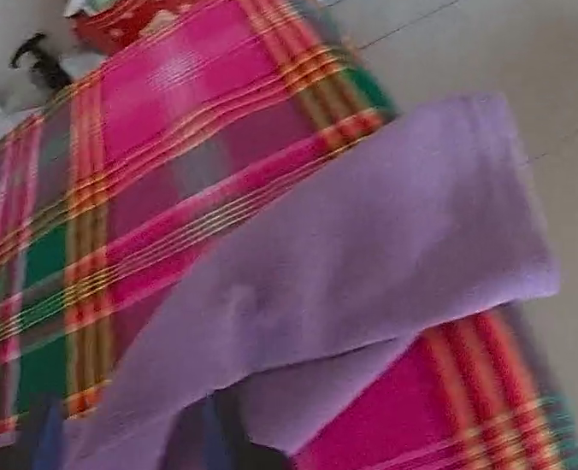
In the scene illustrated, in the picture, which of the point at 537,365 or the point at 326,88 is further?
the point at 326,88

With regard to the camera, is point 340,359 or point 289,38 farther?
point 289,38

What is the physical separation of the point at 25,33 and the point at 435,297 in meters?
1.277

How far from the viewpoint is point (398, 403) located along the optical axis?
155 millimetres

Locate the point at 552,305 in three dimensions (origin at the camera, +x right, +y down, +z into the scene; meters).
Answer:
(0.471, 0.110, 0.830)

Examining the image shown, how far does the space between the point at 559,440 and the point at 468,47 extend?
50.55 inches

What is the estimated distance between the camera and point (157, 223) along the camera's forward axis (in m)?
0.246

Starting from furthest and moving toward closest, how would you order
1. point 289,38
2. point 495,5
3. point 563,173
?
point 495,5, point 563,173, point 289,38

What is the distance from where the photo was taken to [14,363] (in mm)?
232

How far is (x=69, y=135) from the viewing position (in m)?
0.338

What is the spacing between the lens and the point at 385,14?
1434mm

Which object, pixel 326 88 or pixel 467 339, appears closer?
pixel 467 339

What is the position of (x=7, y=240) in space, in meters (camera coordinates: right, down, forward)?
(-0.179, 0.002, 0.300)

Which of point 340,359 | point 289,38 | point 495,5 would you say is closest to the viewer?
point 340,359

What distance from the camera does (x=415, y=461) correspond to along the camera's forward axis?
0.143 meters

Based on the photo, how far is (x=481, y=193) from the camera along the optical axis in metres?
0.178

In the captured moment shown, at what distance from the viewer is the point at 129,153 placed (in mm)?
291

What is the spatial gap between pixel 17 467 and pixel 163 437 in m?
0.082

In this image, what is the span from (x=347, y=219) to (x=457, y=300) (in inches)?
1.89

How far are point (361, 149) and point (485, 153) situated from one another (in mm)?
48

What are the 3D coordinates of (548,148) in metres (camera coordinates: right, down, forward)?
(0.555, -0.180, 0.993)

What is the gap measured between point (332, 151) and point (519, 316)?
0.352 feet

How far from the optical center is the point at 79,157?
1.033 feet
